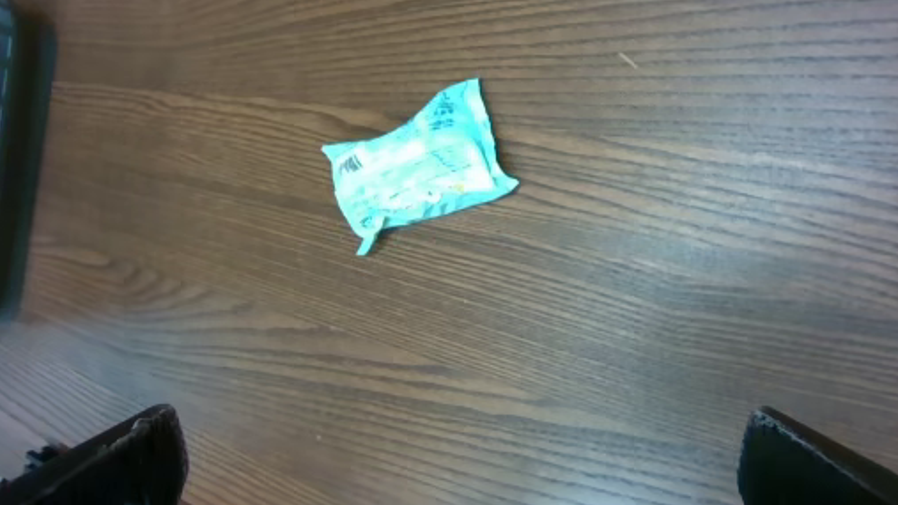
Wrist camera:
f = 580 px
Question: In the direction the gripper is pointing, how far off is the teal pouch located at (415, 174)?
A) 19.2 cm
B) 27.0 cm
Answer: B

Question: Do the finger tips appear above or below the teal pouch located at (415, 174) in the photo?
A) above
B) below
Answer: B

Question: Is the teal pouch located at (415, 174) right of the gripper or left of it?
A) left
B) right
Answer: A

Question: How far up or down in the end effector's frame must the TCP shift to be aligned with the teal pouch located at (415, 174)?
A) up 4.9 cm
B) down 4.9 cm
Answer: B

